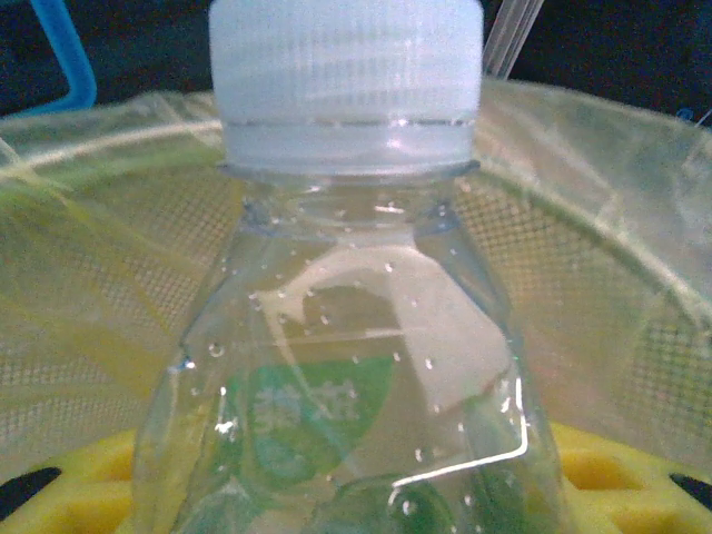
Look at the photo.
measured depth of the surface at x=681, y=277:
11.6 centimetres.
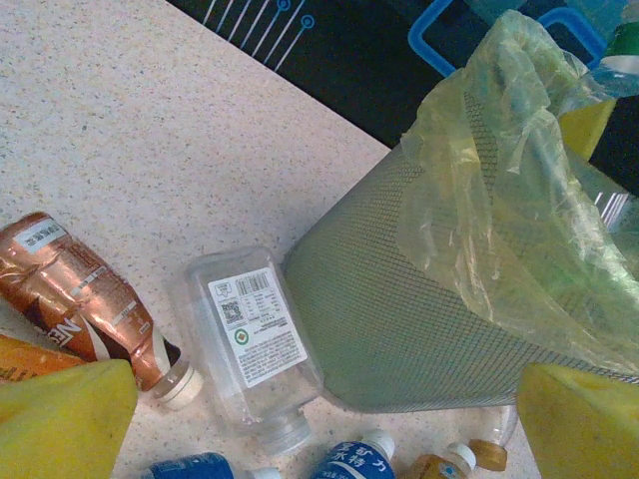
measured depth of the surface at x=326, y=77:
56.2 centimetres.
